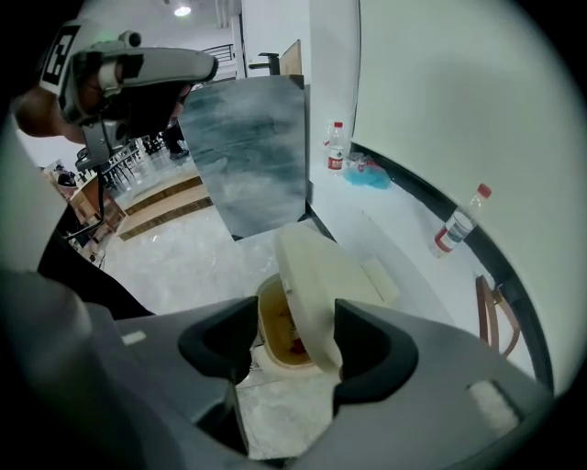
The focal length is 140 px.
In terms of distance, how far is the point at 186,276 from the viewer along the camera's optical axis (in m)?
0.723

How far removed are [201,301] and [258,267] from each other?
1.252 ft

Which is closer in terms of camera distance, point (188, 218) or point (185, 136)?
point (185, 136)

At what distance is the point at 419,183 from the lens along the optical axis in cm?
44.3

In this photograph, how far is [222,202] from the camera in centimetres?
65.4

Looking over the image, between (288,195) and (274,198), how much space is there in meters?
0.081

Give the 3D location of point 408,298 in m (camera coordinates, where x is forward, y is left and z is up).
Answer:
(0.313, -0.336, -0.196)

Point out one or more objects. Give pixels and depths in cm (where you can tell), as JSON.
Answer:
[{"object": "lid", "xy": [306, 274]}, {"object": "bin", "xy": [278, 336]}, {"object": "blue cloth", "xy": [367, 174], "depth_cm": 54.0}]

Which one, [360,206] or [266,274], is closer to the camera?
[360,206]

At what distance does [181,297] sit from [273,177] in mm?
874

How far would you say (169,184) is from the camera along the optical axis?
3.715 feet

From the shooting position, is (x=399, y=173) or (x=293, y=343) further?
(x=399, y=173)

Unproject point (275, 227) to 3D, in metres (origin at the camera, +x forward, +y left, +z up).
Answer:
(0.907, 0.121, 0.032)

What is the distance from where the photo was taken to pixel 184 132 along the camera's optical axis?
0.380 m

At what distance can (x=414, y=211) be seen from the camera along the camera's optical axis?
0.409 metres

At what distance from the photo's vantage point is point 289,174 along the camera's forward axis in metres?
0.682

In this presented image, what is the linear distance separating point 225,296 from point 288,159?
0.775m

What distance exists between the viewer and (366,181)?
0.531 meters
